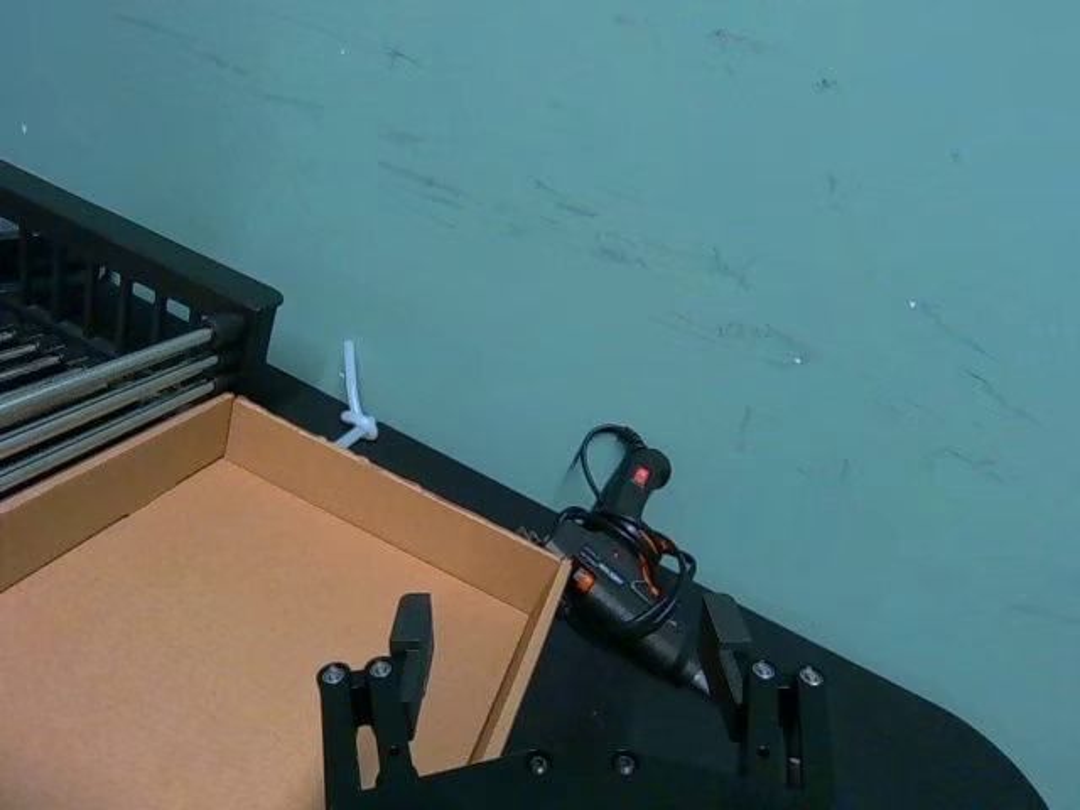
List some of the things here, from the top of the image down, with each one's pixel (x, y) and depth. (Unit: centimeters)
1. black metal roller rack: [110, 326]; 38.8 cm
2. white zip tie: [363, 426]; 42.0 cm
3. black heat gun: [630, 584]; 33.9 cm
4. brown cardboard box: [172, 599]; 27.4 cm

